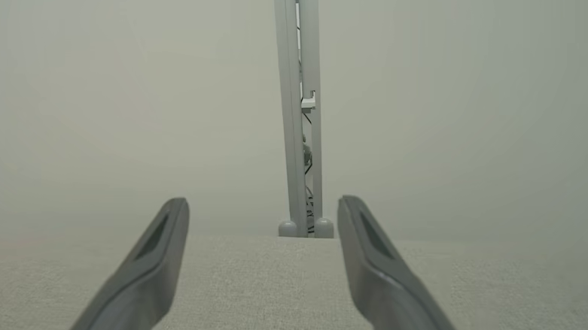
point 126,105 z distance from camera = 0.706 m.
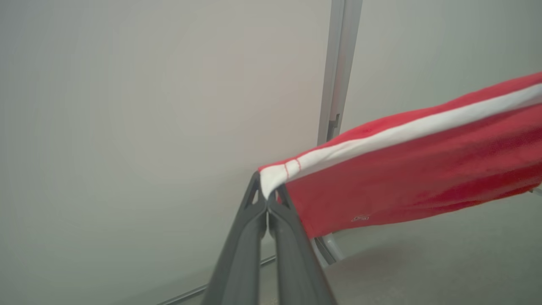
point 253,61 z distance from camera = 0.320 m.
